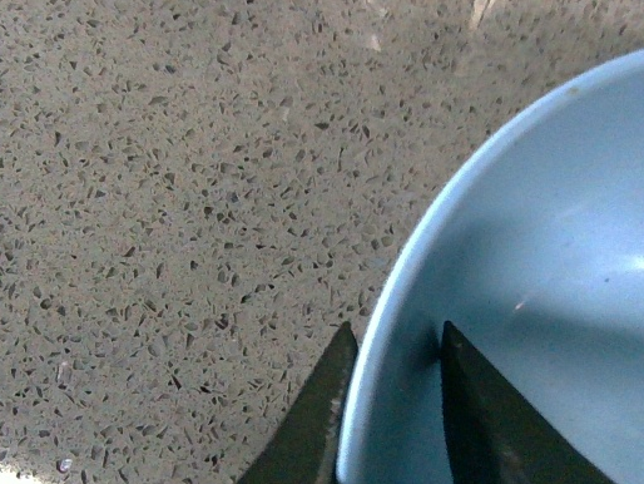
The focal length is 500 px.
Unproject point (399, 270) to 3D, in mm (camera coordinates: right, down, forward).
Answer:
(11, 4, 70)

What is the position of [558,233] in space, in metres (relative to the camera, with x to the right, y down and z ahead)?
(0.050, -0.002, 0.103)

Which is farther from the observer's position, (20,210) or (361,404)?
(20,210)

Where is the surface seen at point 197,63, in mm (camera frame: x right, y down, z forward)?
(-34, -49, 138)

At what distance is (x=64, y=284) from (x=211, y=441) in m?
0.054

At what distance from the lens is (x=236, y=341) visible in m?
0.122

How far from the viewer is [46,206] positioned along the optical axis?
0.133 metres

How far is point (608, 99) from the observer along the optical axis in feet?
0.252

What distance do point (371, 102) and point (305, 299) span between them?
5.5 centimetres

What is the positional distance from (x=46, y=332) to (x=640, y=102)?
0.137 m

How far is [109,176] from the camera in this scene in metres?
0.133

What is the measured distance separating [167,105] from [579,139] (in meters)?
0.103

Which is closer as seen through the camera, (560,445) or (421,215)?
(560,445)

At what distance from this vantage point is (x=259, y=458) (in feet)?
0.216

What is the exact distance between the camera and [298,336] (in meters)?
0.121

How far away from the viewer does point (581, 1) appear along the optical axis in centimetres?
13.5

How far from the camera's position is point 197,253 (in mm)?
127

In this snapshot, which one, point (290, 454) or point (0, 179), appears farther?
point (0, 179)

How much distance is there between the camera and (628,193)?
0.099 meters

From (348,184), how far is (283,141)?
0.021 metres

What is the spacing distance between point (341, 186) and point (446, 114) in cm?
3.4
